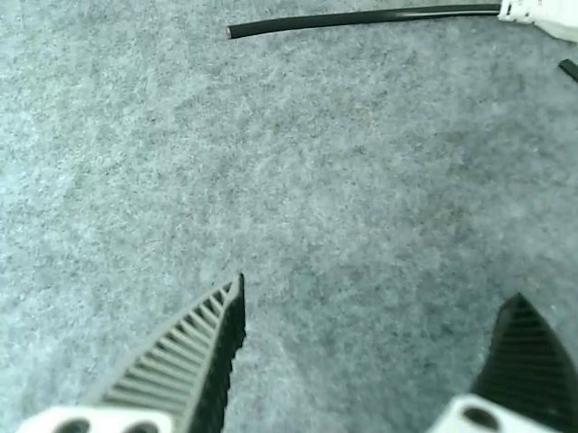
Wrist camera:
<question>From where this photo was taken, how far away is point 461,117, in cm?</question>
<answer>Maybe 17.2 centimeters.</answer>
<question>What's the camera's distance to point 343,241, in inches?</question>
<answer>Roughly 6.5 inches from the viewpoint.</answer>
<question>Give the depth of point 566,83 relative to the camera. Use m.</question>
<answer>Looks like 0.169 meters.</answer>
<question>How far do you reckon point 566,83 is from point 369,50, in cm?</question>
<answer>Just about 8.3 centimeters.</answer>
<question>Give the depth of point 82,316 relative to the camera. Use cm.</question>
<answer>About 17.5 centimeters.</answer>
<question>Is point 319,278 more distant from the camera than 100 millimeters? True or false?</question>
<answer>true</answer>
